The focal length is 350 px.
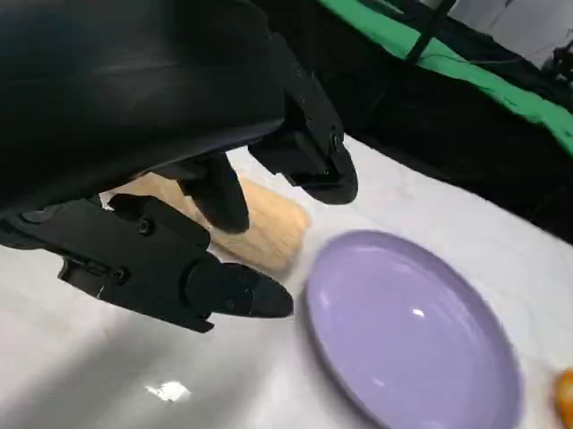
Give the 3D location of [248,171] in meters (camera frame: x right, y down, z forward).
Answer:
(-0.049, -0.051, 0.403)

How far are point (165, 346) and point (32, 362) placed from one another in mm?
72

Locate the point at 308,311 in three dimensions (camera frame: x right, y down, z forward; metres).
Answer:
(0.014, 0.076, 0.280)

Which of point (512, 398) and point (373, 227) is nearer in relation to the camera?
point (512, 398)

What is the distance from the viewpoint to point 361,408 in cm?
23.6

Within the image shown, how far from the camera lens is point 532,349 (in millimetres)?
337

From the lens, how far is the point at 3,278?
227mm

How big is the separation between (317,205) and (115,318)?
0.772ft

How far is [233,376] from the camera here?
0.229 m

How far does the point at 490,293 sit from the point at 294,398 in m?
0.264

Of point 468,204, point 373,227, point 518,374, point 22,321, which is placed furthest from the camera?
point 468,204

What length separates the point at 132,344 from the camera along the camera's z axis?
223mm

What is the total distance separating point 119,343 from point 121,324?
13 mm

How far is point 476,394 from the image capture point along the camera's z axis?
0.272m

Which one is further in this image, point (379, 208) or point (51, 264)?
point (379, 208)

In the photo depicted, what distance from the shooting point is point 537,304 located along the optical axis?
1.288 feet

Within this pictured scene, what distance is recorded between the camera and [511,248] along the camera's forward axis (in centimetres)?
46.7

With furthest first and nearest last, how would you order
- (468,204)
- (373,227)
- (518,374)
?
(468,204), (373,227), (518,374)

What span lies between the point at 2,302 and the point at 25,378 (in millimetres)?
55

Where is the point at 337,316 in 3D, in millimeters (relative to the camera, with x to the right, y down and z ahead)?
(37, 82, 286)

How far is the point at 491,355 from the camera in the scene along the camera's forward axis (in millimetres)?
304

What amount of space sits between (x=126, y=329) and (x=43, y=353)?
0.045 m

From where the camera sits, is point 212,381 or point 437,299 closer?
point 212,381
